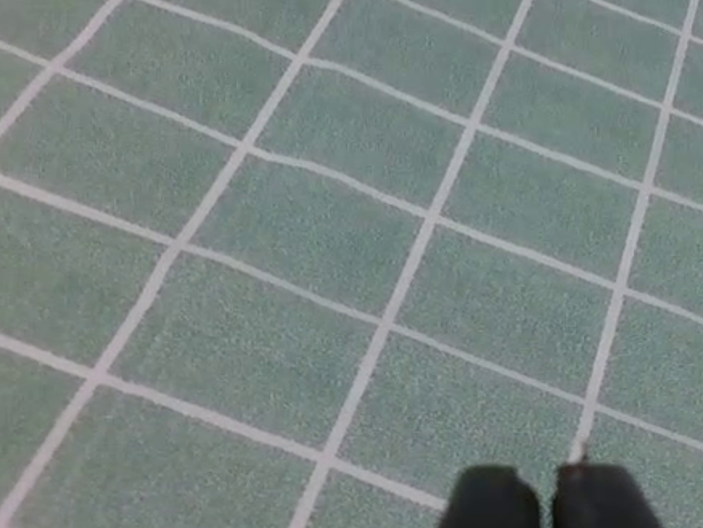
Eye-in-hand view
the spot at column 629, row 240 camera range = 34.6 centimetres.
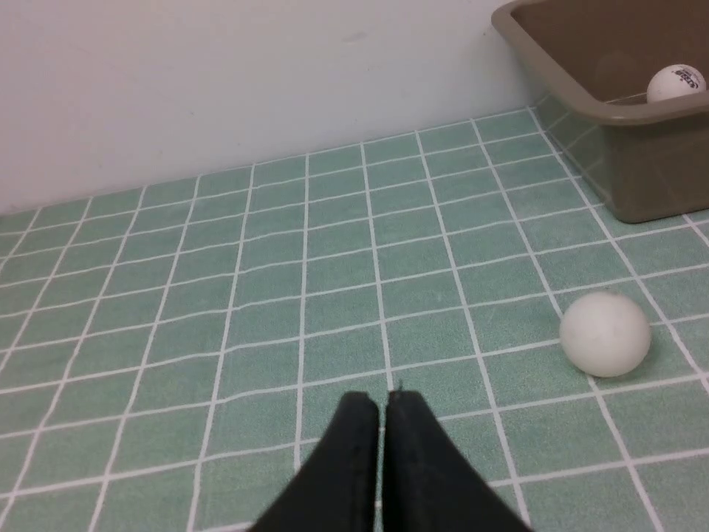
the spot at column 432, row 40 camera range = 51.7 centimetres.
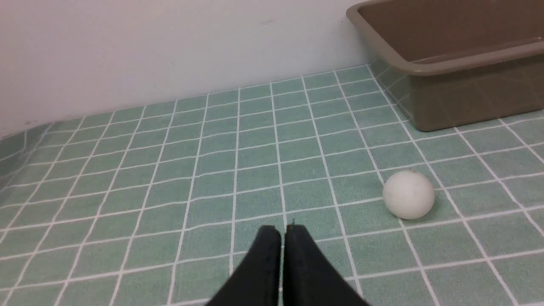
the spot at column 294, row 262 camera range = 9.1 centimetres.
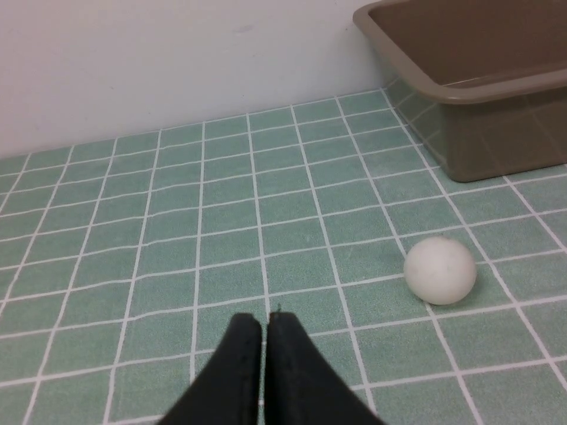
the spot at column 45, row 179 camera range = 50.2 centimetres.
